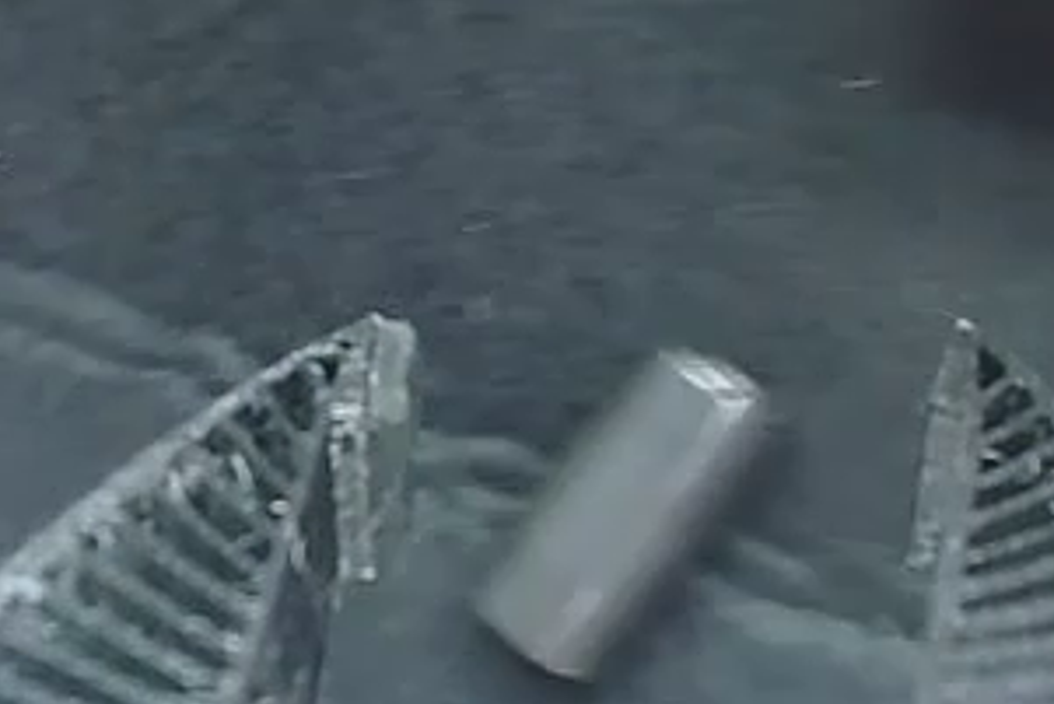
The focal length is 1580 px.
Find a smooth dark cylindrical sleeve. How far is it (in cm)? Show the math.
Location: (628, 513)
Edge pixels: (525, 657), (725, 365)
Size in the image = √((725 - 525)² + (657 - 365)²) = 354 px
Actual size ≈ 4.2 cm
Distance = focal length · actual size / size in the image = 1580 · 4.2 / 354 = 18.7 cm
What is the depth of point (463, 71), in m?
0.203
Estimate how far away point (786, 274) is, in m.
0.186
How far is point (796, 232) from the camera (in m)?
0.187
